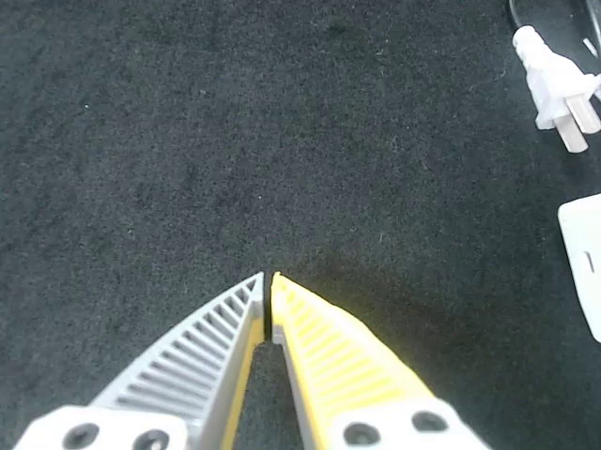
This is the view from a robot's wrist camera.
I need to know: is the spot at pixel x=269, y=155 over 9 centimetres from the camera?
yes

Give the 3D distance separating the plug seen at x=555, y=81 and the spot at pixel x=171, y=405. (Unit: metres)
~0.155 metres

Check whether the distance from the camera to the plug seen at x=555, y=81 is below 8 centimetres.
no

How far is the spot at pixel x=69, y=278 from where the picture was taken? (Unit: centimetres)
14.9 centimetres, roughly.

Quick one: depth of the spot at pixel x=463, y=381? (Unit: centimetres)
Its depth is about 14.1 centimetres.

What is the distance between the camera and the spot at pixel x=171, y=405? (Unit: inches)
3.1 inches.

